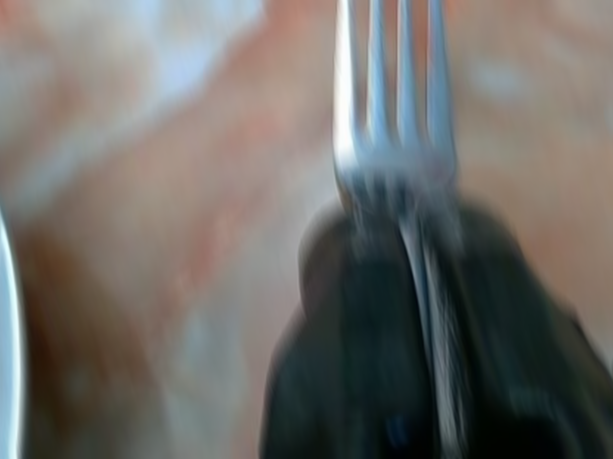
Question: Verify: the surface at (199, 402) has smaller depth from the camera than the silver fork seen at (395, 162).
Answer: Yes.

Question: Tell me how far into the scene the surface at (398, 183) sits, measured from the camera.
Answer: 11.7 cm.

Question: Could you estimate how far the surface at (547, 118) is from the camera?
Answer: 11.9 cm.

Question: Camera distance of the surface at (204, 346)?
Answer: 10.0 cm.

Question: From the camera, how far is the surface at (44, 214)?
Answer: 11.7 cm.

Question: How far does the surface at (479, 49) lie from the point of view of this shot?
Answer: 13.1 cm.

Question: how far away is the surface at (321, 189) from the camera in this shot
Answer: 11.4 cm.

